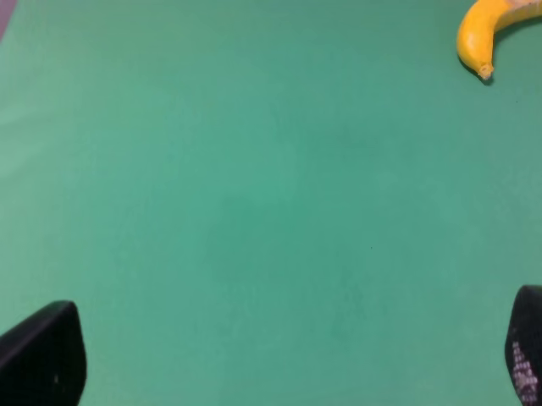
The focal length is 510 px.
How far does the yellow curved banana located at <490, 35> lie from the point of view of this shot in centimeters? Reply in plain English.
The depth is 49 cm.
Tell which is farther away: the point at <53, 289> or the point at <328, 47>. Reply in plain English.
The more distant is the point at <328, 47>.
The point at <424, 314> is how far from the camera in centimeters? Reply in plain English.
Approximately 37 cm.
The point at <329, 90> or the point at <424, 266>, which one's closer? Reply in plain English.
The nearer one is the point at <424, 266>.
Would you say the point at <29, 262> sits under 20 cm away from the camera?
nope
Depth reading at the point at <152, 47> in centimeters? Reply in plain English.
It's about 50 cm away.
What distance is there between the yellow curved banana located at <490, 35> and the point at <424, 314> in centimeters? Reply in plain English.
Roughly 29 cm in a straight line.
